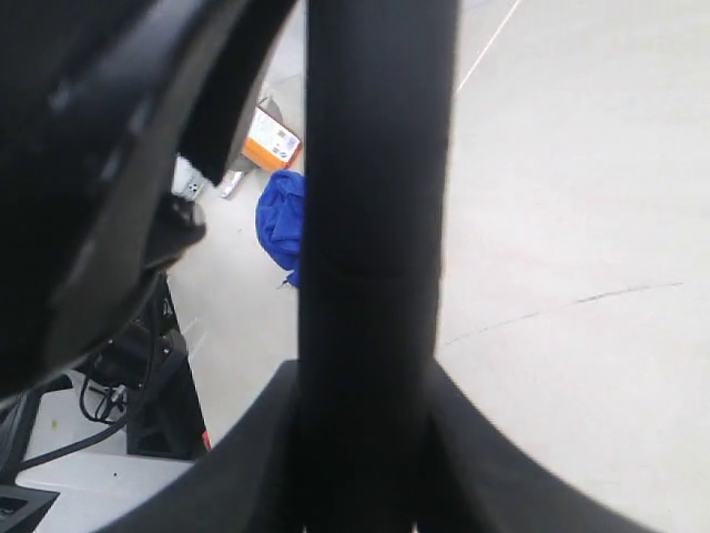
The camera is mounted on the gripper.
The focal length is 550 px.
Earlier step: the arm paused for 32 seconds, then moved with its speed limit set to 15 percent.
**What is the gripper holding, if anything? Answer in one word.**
Nothing

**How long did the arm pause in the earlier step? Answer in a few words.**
32 seconds

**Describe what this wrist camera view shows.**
Large dark, blurry parts, probably of the gripper or robot, cover the left and middle of the view. Behind them is a pale, mostly bare surface with a thin dark line across it. Toward the upper left are a crumpled blue cloth and an orange and white item, with black equipment and a cable at the lower left.

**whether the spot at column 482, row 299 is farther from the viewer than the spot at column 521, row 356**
Yep

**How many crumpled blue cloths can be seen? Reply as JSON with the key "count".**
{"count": 1}

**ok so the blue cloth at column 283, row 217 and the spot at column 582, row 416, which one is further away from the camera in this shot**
blue cloth at column 283, row 217

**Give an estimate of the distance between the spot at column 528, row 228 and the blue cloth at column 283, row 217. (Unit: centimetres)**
39.2

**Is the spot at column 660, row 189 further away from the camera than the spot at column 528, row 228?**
Nope

